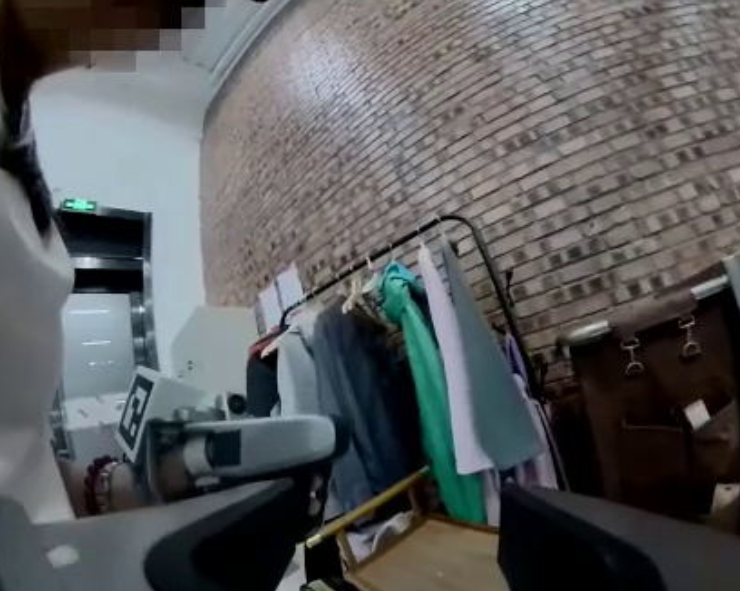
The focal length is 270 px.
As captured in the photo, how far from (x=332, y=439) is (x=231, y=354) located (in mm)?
1768

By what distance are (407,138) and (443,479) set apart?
136.8 cm

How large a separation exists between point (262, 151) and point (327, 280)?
1.381m

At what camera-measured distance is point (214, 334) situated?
1.627 m

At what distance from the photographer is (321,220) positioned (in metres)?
1.533

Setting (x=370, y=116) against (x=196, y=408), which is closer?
(x=196, y=408)

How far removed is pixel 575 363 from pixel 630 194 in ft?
2.314

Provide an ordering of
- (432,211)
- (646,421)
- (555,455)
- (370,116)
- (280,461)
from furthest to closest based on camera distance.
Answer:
(370,116)
(432,211)
(555,455)
(646,421)
(280,461)

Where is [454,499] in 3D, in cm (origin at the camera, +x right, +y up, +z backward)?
(20.2, -49.6, -53.1)

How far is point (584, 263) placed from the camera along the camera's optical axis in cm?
74.6

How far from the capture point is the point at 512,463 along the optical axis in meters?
0.424

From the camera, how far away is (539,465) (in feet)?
1.490

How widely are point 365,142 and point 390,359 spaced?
3.650 feet

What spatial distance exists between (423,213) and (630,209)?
76.8 centimetres

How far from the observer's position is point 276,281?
1754 mm

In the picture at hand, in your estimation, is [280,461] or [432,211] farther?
[432,211]

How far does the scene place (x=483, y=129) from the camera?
1.009 metres

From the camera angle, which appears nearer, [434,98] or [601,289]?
[601,289]

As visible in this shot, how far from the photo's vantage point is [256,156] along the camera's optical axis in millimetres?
2118

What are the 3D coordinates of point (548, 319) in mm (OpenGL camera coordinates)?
(594, -62, -802)

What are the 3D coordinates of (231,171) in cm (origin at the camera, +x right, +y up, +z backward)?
(-128.3, 118.1, -242.3)

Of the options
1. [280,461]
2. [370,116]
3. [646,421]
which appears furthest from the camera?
[370,116]

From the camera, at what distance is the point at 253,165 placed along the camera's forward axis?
213.2cm
